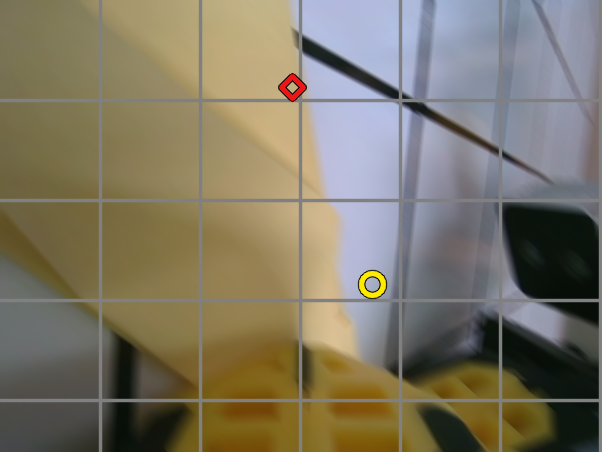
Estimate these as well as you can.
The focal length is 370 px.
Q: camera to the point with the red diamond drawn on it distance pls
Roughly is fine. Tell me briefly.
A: 9 centimeters, roughly.
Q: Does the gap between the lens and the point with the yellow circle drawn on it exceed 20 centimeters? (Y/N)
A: N
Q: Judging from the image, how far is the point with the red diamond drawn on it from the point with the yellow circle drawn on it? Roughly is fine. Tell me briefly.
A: Roughly 7 centimeters in a straight line.
